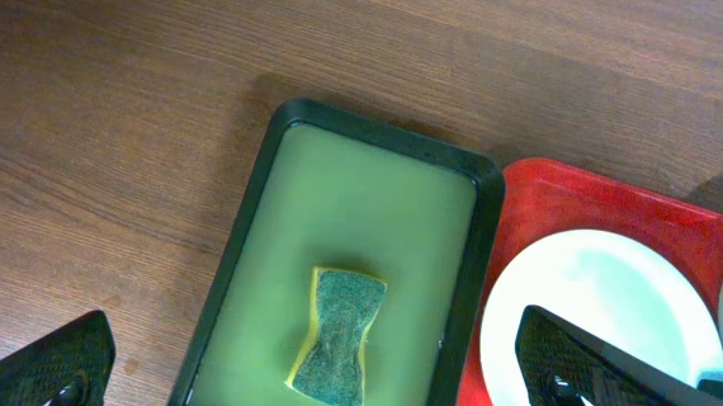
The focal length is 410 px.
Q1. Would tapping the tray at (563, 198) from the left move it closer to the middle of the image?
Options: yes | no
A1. no

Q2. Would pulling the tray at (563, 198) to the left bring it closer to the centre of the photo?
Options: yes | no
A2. yes

